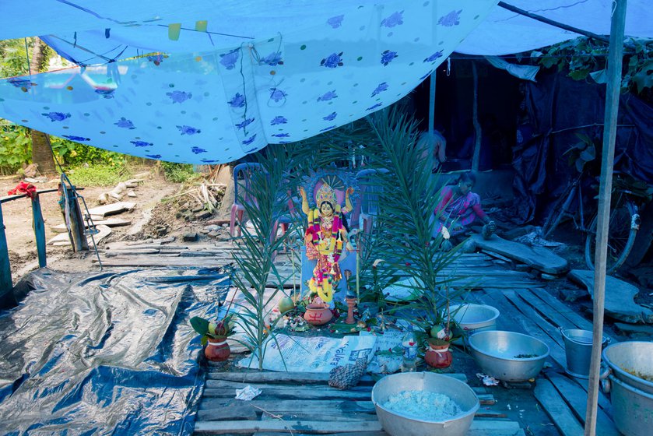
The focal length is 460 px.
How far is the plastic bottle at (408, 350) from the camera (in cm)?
367.4
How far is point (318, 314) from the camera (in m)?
4.66
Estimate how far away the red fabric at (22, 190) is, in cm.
595.3
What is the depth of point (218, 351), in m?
4.01
